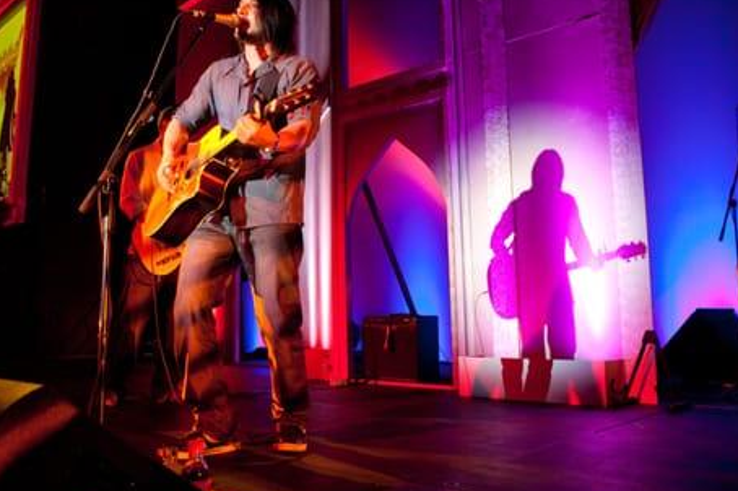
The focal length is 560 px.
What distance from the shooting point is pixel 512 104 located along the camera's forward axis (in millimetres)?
4742

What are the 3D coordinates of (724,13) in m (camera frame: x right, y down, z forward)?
(3.12, -2.04, 5.02)

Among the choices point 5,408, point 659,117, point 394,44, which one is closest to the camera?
point 5,408

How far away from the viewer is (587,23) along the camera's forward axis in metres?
4.39

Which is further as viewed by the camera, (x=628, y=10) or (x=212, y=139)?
(x=628, y=10)

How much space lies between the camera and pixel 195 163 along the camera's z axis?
8.44 ft

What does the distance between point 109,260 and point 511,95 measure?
361 cm

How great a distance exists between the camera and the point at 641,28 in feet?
14.1

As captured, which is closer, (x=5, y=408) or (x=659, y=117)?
(x=5, y=408)

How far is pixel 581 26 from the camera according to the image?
4.42m

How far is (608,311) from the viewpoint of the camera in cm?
418

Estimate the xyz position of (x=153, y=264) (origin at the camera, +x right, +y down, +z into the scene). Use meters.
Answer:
(-1.56, 0.13, 4.02)

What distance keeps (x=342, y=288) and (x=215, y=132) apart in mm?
3110

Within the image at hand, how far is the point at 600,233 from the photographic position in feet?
14.0

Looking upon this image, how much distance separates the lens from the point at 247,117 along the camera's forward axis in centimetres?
228

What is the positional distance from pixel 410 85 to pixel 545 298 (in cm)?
235

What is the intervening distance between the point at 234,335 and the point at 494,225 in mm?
3570

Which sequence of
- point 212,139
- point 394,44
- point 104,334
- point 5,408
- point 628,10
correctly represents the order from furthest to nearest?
1. point 394,44
2. point 628,10
3. point 212,139
4. point 104,334
5. point 5,408

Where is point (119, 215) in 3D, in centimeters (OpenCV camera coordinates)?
(-257, -31, 572)

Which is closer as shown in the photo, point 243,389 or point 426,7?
point 243,389

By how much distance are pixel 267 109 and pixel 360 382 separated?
11.9 feet

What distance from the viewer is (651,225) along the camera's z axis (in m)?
5.12

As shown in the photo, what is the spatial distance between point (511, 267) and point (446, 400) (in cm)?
124
